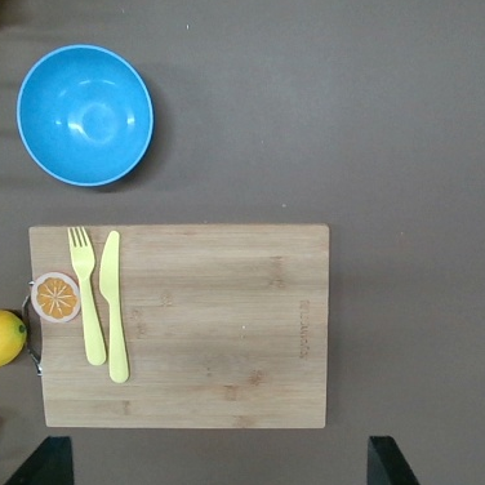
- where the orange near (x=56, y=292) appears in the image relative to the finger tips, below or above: above
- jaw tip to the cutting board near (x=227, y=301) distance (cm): 39.3
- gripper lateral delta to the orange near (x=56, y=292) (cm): 20.9 left
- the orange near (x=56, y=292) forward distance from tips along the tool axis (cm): 39.0
